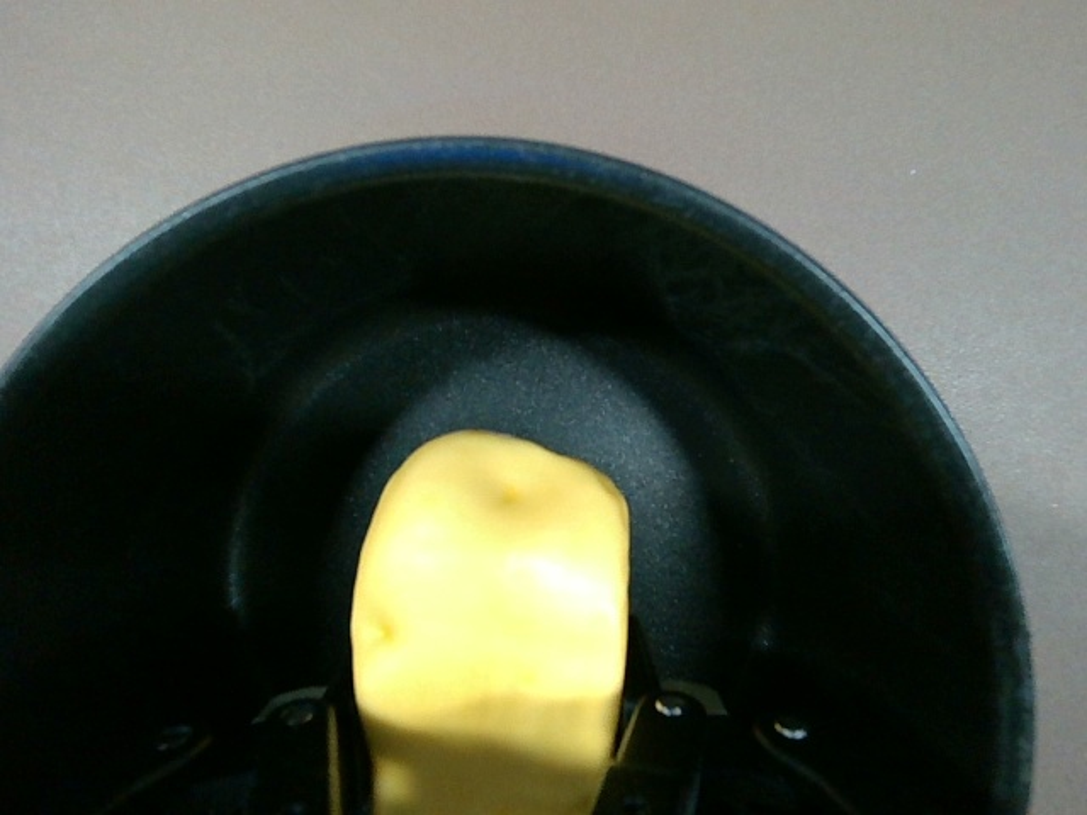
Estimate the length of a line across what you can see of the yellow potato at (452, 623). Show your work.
Physical span: about 5.0 cm
Edge pixels: (352, 623), (625, 623)
Apparent span = 625 - 352 = 273 px
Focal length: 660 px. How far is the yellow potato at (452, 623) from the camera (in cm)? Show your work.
Distance = focal length * physical span / apparent span = 660 * 5.0 / 273 = 12.1 cm
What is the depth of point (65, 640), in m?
0.129
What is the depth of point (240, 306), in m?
0.130
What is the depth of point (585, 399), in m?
0.182
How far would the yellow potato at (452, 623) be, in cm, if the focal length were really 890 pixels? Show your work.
Distance = focal length * physical span / apparent span = 890 * 5.0 / 273 = 16.3 cm
